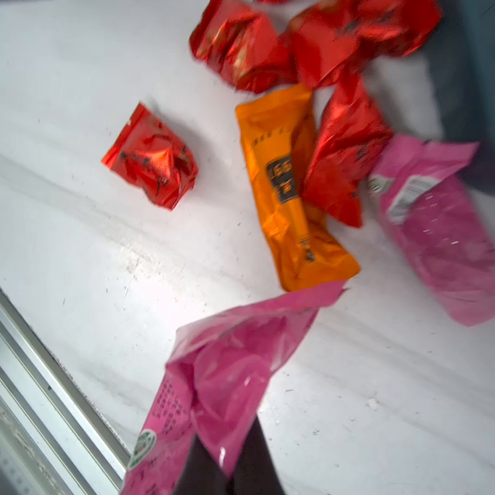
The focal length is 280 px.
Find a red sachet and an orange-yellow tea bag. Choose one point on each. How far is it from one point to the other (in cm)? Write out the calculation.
Red sachet: at (235, 42), depth ~ 17.8 cm
Orange-yellow tea bag: at (277, 123), depth ~ 19.5 cm
Gap across the image ~ 5.0 cm
Depth gap = 19.5 - 17.8 = 1.7 cm
Straight-line distance = sqrt(gap across the image**2 + depth gap**2) = sqrt(5.0**2 + 1.7**2) = 5.3 cm
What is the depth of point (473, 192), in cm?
19.5
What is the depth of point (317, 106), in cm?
20.7
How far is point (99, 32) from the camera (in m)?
0.236
